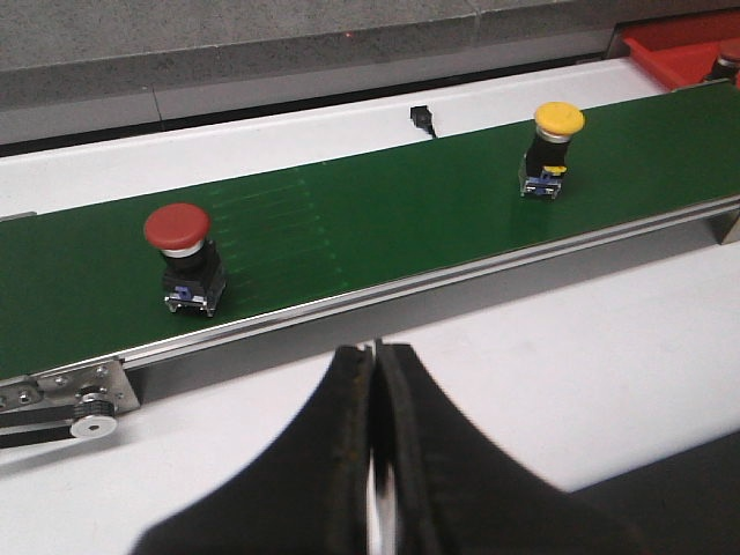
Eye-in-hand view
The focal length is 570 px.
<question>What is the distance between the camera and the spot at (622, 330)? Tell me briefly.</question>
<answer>The distance from the camera to the spot at (622, 330) is 475 mm.</answer>
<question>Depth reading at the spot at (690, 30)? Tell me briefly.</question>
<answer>Along the camera's viewing axis, the spot at (690, 30) is 782 mm out.</answer>
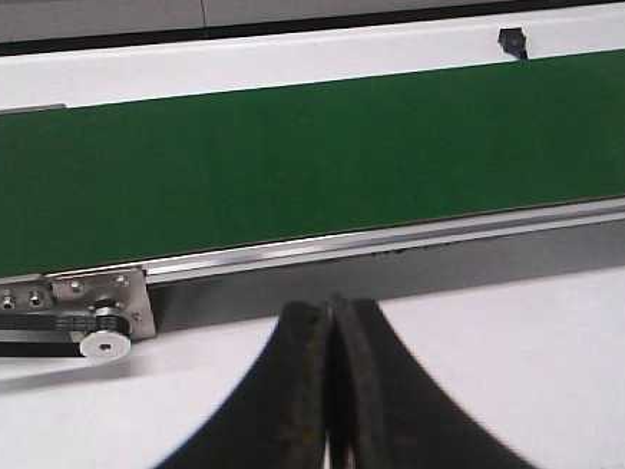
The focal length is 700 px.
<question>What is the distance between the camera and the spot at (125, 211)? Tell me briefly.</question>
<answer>The distance from the camera to the spot at (125, 211) is 427 mm.</answer>
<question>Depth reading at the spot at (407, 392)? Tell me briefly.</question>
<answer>Along the camera's viewing axis, the spot at (407, 392) is 89 mm out.</answer>
